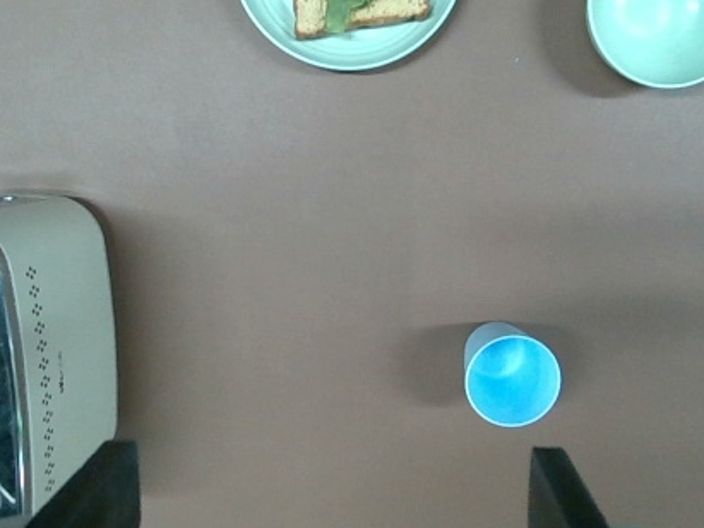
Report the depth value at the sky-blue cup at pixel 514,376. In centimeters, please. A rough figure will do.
59 cm.
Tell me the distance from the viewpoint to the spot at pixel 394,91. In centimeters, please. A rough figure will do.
58 cm.
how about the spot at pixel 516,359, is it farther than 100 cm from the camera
No.
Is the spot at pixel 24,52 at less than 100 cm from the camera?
Yes.
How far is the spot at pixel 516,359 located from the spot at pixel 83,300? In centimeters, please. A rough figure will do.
37 cm.
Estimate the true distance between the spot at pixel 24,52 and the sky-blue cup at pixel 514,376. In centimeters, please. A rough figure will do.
52 cm.
